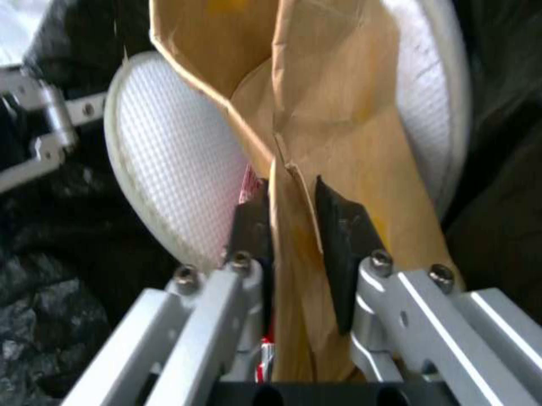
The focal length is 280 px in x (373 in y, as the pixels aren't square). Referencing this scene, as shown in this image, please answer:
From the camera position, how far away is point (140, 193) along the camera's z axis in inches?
6.62

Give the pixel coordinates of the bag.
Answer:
[339, 113]
